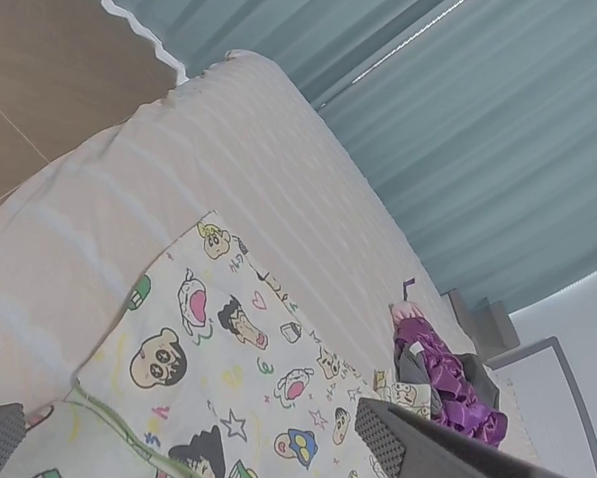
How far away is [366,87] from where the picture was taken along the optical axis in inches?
59.46

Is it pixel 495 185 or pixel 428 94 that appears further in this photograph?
pixel 495 185

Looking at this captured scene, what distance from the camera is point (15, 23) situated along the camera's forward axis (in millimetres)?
780

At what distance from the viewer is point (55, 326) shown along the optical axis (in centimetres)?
17.4

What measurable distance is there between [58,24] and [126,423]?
1.42 m

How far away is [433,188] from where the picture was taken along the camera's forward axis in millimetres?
1773

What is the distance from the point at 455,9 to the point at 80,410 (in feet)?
5.67

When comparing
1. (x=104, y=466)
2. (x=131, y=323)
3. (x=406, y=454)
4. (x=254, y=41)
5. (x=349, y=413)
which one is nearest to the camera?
(x=406, y=454)

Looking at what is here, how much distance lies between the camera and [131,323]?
0.21 meters

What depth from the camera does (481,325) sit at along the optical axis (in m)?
2.15

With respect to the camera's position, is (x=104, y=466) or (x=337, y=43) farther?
(x=337, y=43)

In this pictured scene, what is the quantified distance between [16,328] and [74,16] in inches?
59.54

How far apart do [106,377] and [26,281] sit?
0.260 ft

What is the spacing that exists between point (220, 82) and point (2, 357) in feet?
2.21

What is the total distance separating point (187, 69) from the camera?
154.0cm

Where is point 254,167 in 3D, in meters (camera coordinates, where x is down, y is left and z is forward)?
(-0.114, 0.067, 0.555)

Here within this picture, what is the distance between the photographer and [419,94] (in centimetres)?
152.4

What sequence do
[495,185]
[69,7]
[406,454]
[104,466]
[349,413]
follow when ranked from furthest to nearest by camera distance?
[495,185] → [69,7] → [349,413] → [104,466] → [406,454]

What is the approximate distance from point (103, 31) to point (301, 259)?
1394 millimetres

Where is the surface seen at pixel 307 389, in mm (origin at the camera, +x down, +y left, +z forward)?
(161, -15, 372)

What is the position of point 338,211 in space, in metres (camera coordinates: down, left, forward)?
(-0.062, -0.091, 0.825)

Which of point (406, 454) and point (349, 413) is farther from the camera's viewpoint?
point (349, 413)

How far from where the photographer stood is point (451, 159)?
1.69 meters
